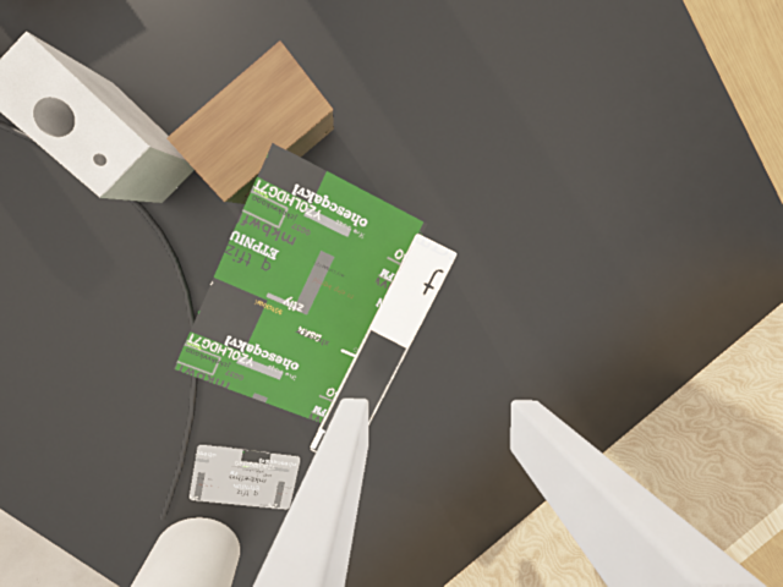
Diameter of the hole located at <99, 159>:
0.007 meters
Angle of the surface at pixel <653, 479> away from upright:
0 degrees
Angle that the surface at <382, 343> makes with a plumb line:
75 degrees
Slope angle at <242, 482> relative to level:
0 degrees
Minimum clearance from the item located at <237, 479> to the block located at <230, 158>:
0.204 meters
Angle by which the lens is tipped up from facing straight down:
14 degrees
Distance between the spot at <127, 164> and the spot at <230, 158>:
0.053 meters
